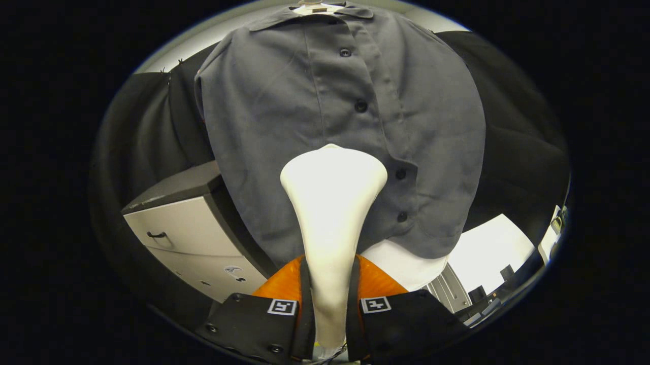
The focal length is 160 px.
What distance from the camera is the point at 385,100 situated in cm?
18.8

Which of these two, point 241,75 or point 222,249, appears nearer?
point 241,75

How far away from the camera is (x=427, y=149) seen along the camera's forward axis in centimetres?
21.6

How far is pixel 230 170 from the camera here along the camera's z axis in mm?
198

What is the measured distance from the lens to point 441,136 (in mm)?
207

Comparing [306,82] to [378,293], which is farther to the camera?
[306,82]

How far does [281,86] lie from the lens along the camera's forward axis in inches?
6.59

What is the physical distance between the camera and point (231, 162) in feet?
0.647

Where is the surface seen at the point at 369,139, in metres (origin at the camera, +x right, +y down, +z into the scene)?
(0.049, -0.064, 0.192)

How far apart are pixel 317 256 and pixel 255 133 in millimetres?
185

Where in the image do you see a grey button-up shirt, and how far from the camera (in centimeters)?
[284,116], 18.6 centimeters

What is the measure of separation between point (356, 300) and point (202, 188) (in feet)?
0.884

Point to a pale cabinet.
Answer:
[193, 238]

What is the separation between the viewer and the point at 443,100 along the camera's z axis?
0.181m

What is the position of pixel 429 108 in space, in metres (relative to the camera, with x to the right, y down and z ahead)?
(0.156, -0.138, 0.193)

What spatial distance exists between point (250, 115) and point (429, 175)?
0.285 meters

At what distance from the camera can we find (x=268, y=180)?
0.678 ft

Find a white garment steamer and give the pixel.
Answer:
(331,203)

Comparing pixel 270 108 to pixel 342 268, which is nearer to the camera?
pixel 342 268

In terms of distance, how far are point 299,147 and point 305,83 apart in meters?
0.102
